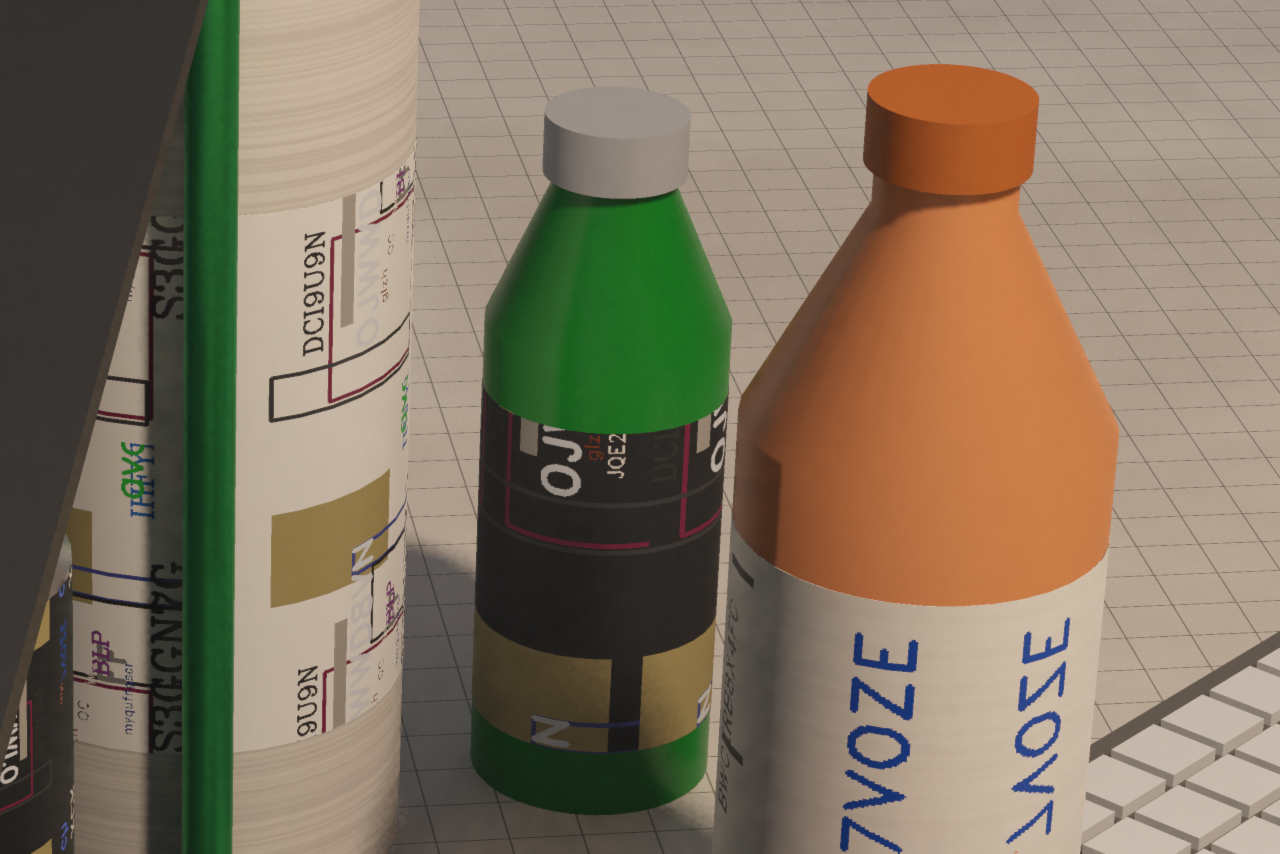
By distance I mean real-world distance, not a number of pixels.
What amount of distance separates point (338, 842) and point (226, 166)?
16.0cm

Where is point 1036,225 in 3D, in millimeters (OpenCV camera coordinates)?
(111, -56, 1314)

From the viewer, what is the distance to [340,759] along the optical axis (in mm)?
947

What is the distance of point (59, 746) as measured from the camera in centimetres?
82.2

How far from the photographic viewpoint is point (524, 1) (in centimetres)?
146.6

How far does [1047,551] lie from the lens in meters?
0.823

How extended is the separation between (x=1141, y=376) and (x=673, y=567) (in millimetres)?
276

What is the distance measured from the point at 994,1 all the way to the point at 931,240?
2.238ft

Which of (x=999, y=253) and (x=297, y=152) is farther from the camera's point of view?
(x=297, y=152)

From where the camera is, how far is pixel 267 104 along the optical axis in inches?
34.51

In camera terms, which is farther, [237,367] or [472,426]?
[472,426]

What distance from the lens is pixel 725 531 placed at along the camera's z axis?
1.125 m

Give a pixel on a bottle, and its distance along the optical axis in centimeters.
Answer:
(920,516), 81.3 centimeters

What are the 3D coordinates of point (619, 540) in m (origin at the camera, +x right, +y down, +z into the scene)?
(-0.004, 0.023, 0.970)

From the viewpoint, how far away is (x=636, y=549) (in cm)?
97.1

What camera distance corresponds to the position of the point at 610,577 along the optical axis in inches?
38.31

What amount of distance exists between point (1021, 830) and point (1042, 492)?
68 millimetres

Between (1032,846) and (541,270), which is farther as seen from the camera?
(541,270)
